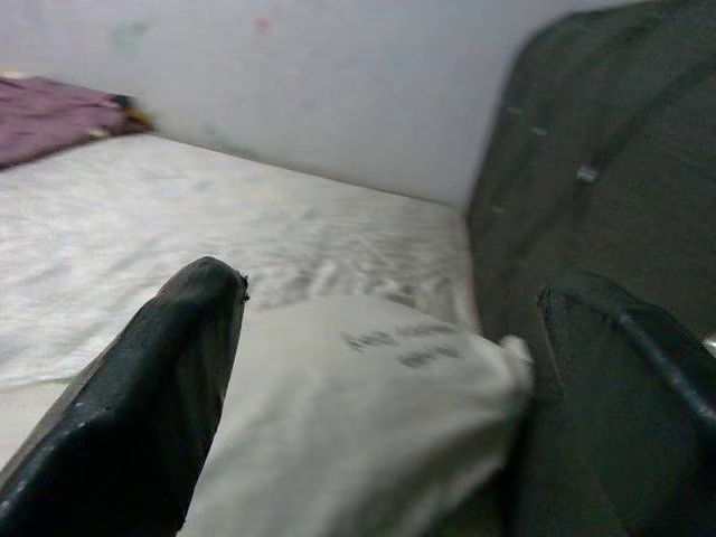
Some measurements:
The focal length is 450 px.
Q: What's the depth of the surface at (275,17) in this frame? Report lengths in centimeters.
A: Approximately 124 centimeters
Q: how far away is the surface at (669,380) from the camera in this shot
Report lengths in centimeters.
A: Approximately 6 centimeters
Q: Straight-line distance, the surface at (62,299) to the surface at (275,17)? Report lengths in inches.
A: Approximately 37 inches
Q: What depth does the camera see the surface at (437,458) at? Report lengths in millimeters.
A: Approximately 403 millimeters
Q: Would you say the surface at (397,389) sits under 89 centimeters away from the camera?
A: Yes
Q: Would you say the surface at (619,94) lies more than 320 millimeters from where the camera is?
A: Yes
